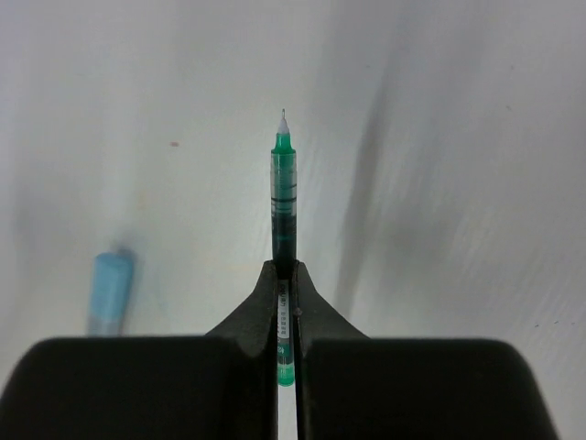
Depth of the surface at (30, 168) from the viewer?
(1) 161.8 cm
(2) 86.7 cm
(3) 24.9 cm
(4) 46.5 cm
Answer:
(3)
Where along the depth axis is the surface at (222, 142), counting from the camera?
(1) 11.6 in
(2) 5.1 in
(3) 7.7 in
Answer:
(3)
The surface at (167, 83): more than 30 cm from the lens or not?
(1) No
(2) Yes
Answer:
(1)
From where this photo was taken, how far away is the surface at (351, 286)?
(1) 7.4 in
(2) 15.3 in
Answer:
(1)
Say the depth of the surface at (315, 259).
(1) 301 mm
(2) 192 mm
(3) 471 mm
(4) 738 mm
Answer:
(2)
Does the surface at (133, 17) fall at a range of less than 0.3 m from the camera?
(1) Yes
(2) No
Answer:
(1)
